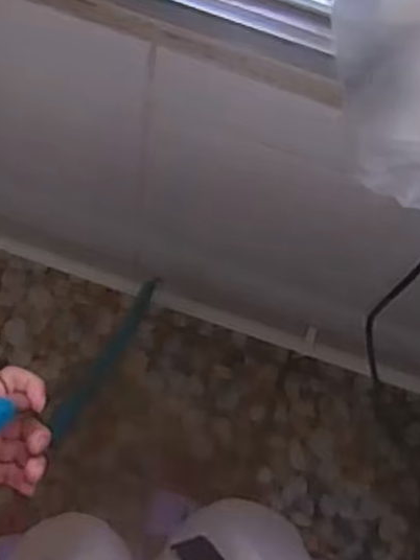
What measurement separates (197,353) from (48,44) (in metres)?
0.67

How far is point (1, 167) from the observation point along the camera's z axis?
4.844 ft

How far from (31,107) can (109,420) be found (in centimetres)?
63.7

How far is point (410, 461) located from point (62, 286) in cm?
76.3

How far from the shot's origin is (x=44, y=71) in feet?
4.72

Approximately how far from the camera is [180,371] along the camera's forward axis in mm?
1524

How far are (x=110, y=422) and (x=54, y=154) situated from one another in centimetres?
54.3

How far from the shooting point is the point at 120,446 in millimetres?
1531

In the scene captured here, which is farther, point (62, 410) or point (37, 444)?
point (62, 410)

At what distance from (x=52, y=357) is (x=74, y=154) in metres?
0.41

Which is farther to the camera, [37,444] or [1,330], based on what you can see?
[1,330]

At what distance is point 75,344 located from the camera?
5.025ft

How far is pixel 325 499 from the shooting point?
154.1 cm

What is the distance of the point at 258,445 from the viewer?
154.0 centimetres

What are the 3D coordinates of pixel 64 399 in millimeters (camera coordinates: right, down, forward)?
(-291, 238, 1522)

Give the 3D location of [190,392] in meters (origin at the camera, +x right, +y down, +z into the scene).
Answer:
(-0.039, 0.219, 1.515)

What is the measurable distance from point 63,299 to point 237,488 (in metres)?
0.50

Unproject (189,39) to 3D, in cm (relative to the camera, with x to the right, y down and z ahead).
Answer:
(-1.3, -15.5, 49.2)

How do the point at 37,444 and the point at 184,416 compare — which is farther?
the point at 184,416

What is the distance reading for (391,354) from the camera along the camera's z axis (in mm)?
1364

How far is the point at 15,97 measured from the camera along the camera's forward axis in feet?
4.78
